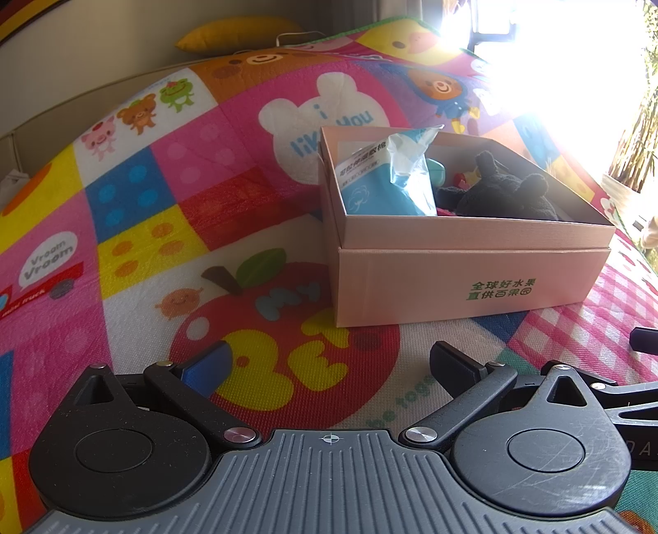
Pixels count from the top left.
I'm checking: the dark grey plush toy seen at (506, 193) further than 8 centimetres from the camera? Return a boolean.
true

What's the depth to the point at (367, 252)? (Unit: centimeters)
13.8 centimetres

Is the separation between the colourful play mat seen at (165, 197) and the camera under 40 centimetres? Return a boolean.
true

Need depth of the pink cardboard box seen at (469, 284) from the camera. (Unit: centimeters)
15.5 centimetres

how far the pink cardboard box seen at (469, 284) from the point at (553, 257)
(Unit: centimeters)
6.4 centimetres

